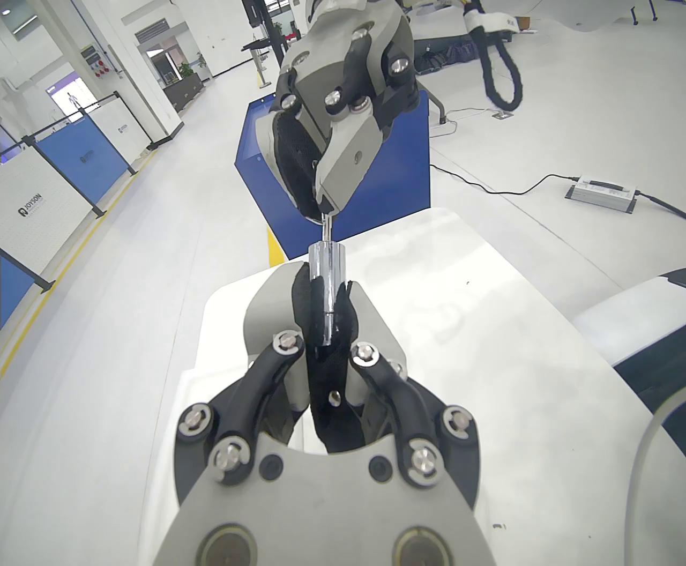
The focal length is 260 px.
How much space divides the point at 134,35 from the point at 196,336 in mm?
6971

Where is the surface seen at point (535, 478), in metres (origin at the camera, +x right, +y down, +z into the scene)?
(0.218, 0.200, 0.248)

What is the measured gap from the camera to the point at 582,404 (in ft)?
0.901

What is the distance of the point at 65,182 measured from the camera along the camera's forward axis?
2.987 metres

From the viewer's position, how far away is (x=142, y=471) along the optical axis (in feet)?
3.295

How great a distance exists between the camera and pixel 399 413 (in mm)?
71

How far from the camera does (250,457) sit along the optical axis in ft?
0.198

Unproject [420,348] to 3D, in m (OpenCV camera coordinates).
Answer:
(0.138, 0.089, 0.380)

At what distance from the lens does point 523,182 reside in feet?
4.635

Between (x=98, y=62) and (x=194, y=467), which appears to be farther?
(x=98, y=62)

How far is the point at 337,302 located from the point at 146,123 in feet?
22.403

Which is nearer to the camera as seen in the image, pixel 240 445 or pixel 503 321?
pixel 240 445

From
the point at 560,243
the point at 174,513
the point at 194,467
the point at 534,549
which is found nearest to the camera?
the point at 194,467

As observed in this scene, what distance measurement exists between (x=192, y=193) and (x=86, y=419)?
2.294 metres

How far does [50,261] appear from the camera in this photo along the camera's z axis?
2592mm

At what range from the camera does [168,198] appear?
2913 millimetres

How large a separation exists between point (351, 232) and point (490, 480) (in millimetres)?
528

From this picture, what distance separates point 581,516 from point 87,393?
79.12 inches

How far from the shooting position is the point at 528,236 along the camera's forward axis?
1178 millimetres

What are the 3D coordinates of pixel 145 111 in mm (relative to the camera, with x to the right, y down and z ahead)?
(-3568, -3442, 4734)

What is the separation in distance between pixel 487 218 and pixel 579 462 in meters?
1.339

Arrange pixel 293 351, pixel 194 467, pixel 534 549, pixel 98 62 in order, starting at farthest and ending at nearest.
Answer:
1. pixel 98 62
2. pixel 534 549
3. pixel 293 351
4. pixel 194 467

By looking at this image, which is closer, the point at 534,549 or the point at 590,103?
the point at 534,549
